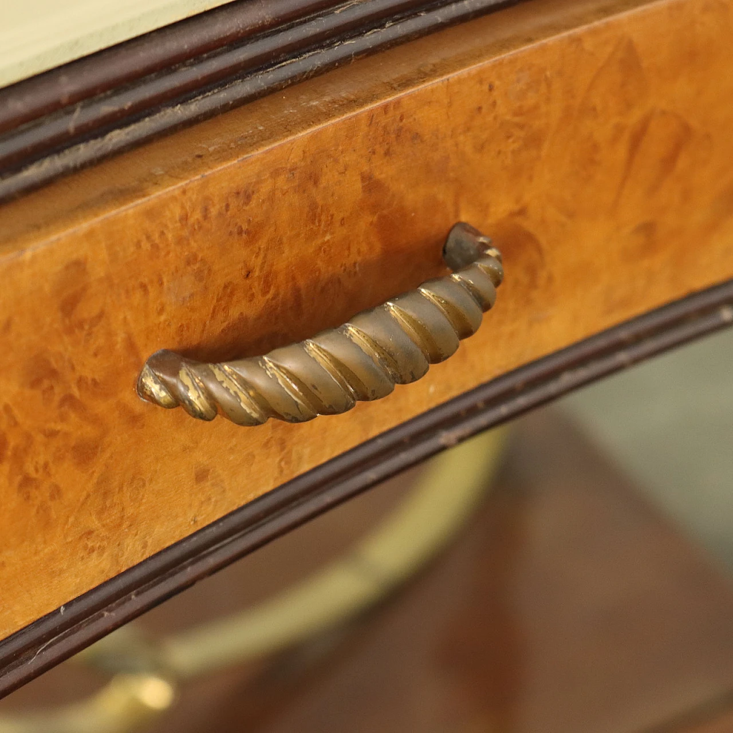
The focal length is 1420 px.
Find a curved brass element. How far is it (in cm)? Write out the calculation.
Pixel: (339, 351)
Edges: (149, 401), (500, 280)
Span in pixels = √((500 − 149)² + (401 − 280)²) = 371 px
Physical span ≈ 10.0 cm
Depth = focal length × physical span / span in pixels = 1420 × 10.0 / 371 = 38.3 cm
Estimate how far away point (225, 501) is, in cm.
43.2
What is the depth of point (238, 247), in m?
0.385
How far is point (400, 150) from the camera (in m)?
0.403
